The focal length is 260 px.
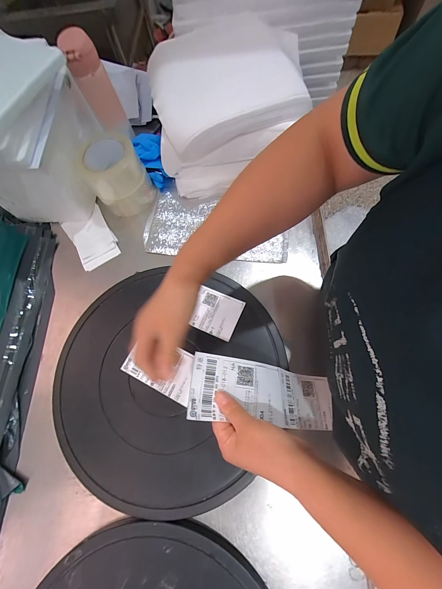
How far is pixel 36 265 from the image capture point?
0.534m

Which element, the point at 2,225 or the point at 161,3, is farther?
the point at 161,3

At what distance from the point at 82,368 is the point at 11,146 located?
1.190ft

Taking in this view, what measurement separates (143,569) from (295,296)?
0.463m

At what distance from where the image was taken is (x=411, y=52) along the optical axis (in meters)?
0.177

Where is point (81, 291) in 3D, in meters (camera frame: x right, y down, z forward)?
(-0.277, -0.007, 0.516)

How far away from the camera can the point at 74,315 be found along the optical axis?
49.8 centimetres

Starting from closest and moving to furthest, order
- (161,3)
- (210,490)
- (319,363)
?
(210,490)
(319,363)
(161,3)

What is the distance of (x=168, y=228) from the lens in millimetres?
542

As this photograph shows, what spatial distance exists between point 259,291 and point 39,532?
20.33 inches

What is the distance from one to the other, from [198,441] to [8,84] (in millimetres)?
686

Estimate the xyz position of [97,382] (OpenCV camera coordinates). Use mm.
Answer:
(-208, 148, 436)

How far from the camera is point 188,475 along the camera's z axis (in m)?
0.384

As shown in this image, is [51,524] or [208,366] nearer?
[208,366]

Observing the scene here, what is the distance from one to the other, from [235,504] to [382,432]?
0.948 ft

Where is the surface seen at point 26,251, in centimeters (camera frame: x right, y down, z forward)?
(-40.6, -9.1, 54.1)

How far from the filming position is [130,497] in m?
0.383

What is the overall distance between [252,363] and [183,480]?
21.2 cm

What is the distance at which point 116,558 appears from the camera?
0.360 metres

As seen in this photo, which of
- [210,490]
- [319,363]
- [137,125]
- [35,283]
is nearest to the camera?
[210,490]

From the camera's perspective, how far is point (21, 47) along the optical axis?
412 mm

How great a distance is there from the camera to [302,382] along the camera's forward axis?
0.401 meters

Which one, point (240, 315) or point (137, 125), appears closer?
point (240, 315)
